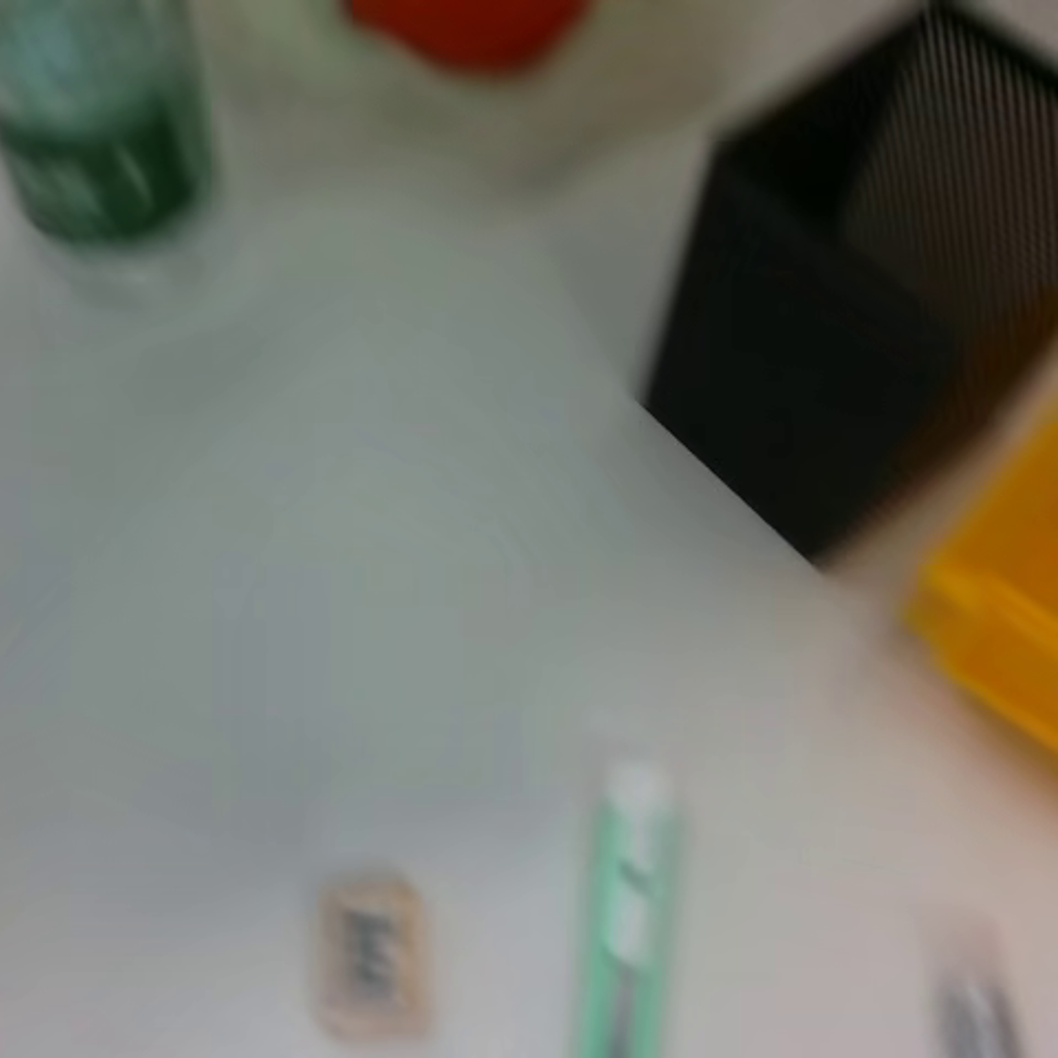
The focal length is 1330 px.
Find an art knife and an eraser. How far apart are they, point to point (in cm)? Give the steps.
Art knife: at (618, 904), depth ~ 31.4 cm
Eraser: at (373, 955), depth ~ 31.0 cm
Gap in the image plane ~ 5.8 cm
Depth gap = 31.4 - 31.0 = 0.4 cm
Total distance = sqrt(gap in the image plane**2 + depth gap**2) = sqrt(5.8**2 + 0.4**2) = 5.8 cm
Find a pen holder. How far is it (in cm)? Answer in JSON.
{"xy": [838, 355], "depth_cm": 29.1}
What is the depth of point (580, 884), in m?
0.316
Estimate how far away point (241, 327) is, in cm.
38.4
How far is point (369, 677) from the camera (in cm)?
33.8
